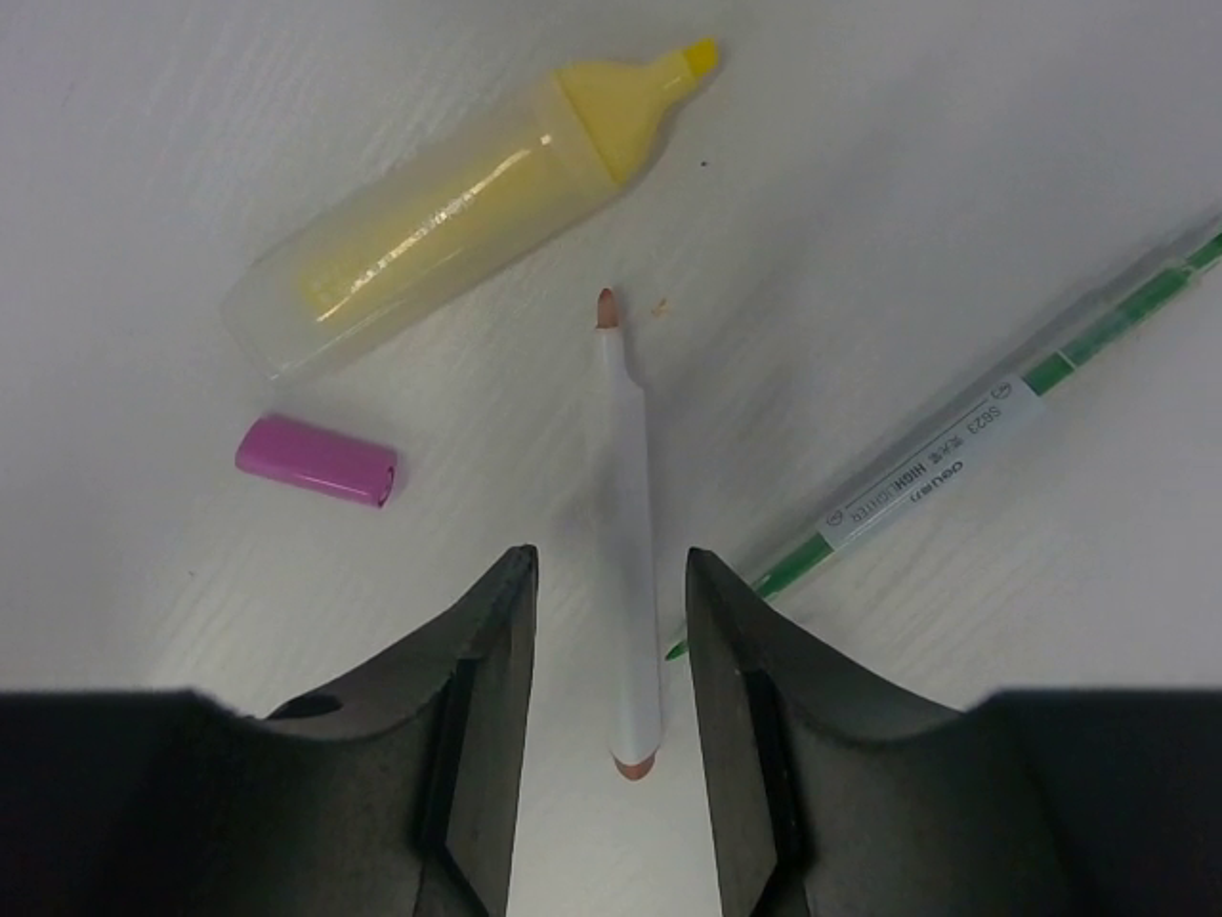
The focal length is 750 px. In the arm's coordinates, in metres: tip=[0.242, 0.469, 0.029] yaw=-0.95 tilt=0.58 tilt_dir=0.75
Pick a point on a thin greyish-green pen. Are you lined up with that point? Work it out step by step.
Thin greyish-green pen: at (1173, 277)
Going straight down, the gripper lands at: (616, 534)
Error right in the picture ≈ 0.104 m
Error up in the picture ≈ 0.054 m
Picture right, in the arm's axes = (cos(yaw), sin(yaw)) = (cos(-0.95), sin(-0.95)) = (0.582, -0.813)
Picture up, in the arm's axes = (-sin(yaw), cos(yaw)) = (0.813, 0.582)
Move = error right × picture right + error up × picture up = 0.104 × (0.582, -0.813) + 0.054 × (0.813, 0.582) = (0.104, -0.053) m
Goal = tip + move = (0.242, 0.469) + (0.104, -0.053) = (0.346, 0.416) m
Distance to move = √(0.104² + (-0.053)²) = 0.117 m
Lined up (within 0.02 m)? 0.117 ≥ 0.02, so no
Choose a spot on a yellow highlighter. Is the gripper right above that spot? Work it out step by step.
Yellow highlighter: at (541, 161)
Going straight down, the gripper lands at: (616, 534)
Error right in the picture ≈ -0.011 m
Error up in the picture ≈ 0.076 m
Picture right, in the arm's axes = (cos(yaw), sin(yaw)) = (cos(-0.95), sin(-0.95)) = (0.582, -0.813)
Picture up, in the arm's axes = (-sin(yaw), cos(yaw)) = (0.813, 0.582)
Move = error right × picture right + error up × picture up = -0.011 × (0.582, -0.813) + 0.076 × (0.813, 0.582) = (0.055, 0.053) m
Goal = tip + move = (0.242, 0.469) + (0.055, 0.053) = (0.297, 0.522) m
Distance to move = √(0.055² + 0.053²) = 0.076 m
Lined up (within 0.02 m)? 0.076 ≥ 0.02, so no
